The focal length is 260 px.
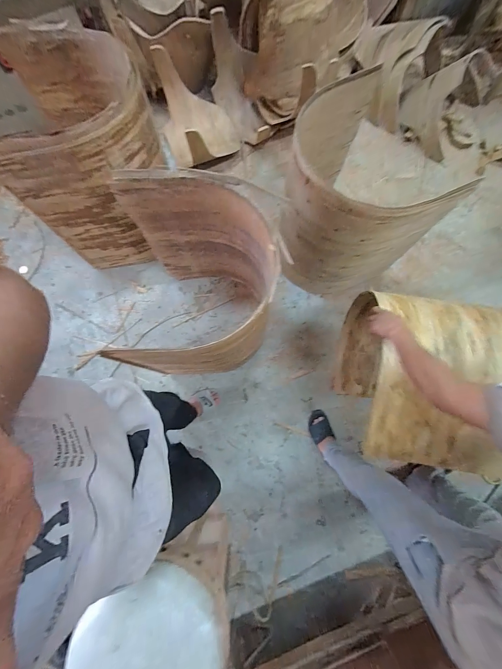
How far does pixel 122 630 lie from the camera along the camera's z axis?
56.1 centimetres

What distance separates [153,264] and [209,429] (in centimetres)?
90.5

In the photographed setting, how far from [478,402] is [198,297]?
1.199 m

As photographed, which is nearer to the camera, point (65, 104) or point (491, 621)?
point (491, 621)

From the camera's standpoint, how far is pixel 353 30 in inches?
71.07

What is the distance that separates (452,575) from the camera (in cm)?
50.5

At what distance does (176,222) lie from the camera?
99.5cm

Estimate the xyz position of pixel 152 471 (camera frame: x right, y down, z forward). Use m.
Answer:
(-0.180, 0.252, 0.484)

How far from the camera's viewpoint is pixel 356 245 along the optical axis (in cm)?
99.3

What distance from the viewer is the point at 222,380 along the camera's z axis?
1313 mm

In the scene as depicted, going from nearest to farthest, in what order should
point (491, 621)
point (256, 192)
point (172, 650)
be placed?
point (491, 621) → point (172, 650) → point (256, 192)

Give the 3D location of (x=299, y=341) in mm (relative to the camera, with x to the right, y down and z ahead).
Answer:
(247, 33, 1352)

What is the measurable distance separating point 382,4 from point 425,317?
7.756ft

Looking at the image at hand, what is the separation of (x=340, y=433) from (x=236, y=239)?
39.95 inches

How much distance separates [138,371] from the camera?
4.273 feet

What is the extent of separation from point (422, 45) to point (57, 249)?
94.25 inches

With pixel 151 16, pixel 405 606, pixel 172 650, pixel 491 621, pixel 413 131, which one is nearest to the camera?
pixel 491 621

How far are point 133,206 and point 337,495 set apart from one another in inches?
56.65

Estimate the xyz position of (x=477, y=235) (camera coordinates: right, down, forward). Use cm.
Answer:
(137.3, -60.0, 160.0)

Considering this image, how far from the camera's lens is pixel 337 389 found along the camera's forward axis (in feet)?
4.327

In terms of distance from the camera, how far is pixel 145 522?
0.445 meters

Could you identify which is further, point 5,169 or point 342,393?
point 342,393

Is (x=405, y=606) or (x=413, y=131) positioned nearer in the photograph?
(x=405, y=606)
